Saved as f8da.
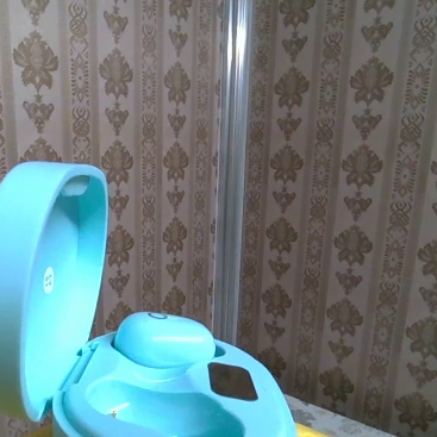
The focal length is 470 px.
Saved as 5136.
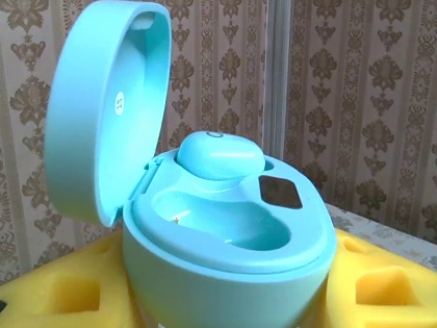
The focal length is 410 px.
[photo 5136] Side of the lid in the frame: left.
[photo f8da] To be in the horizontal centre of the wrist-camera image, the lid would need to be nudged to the right.
